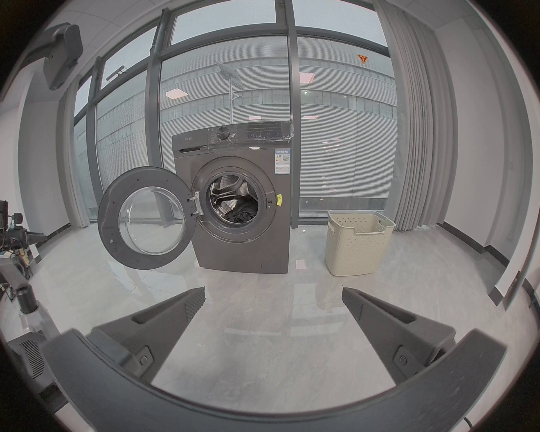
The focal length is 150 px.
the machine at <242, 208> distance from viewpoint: 85.8 centimetres.
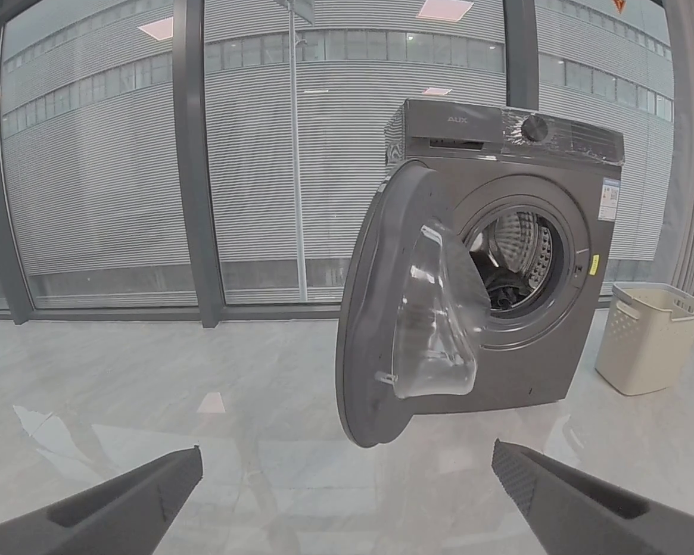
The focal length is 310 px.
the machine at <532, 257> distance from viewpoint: 82.0 centimetres.
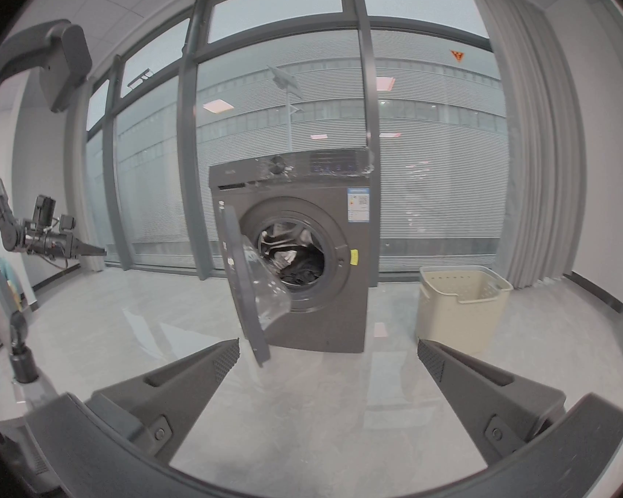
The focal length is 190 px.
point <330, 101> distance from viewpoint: 111.6 centimetres.
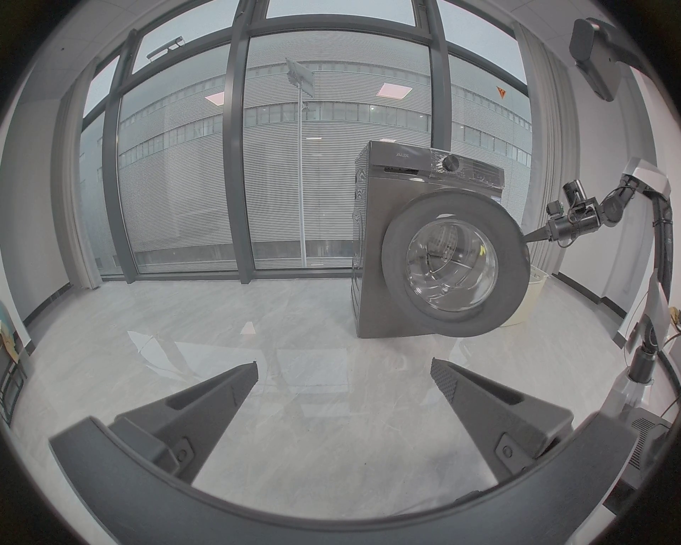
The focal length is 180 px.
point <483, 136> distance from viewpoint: 103.2 centimetres.
